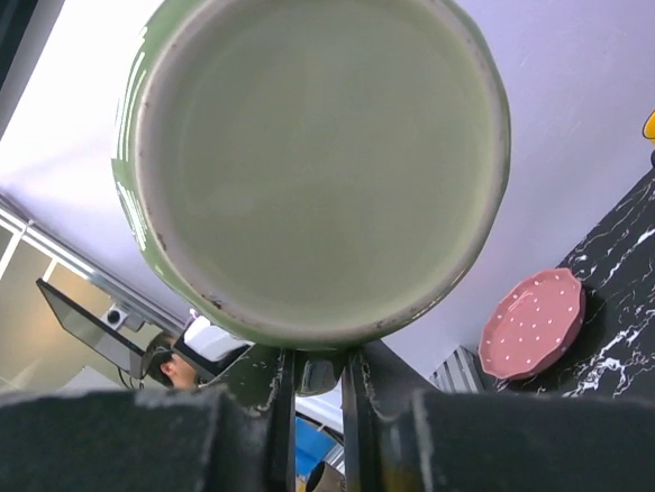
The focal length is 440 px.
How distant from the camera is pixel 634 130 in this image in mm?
684

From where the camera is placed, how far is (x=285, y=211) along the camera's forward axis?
0.09 m

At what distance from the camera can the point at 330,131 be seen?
3.41 inches

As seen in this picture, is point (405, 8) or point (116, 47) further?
point (116, 47)

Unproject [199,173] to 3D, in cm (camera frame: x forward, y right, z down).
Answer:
(8.5, -2.5, -1.4)

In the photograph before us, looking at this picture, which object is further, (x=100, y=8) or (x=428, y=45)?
(x=100, y=8)

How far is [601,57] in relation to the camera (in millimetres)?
661

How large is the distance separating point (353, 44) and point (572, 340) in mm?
602

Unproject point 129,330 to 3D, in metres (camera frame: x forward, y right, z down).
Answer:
(0.857, -0.388, 0.167)

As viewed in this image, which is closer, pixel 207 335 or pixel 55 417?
pixel 55 417

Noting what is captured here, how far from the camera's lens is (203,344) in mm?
514

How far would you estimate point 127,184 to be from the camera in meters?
0.08

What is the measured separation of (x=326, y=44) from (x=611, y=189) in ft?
2.54

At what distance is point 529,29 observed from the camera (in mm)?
660

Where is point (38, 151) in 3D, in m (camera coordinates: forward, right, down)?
(0.792, -0.523, -0.172)

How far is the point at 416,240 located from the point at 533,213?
727 mm

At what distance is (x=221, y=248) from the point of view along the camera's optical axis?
88 mm

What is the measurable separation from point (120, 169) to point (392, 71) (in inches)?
2.21

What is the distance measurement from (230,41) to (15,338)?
2.22 meters

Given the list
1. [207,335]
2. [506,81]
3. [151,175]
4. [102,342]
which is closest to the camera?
[151,175]

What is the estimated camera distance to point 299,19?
0.08 metres

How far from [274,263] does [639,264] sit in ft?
2.06

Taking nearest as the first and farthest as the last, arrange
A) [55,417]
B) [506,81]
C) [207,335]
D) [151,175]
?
[55,417] < [151,175] < [207,335] < [506,81]
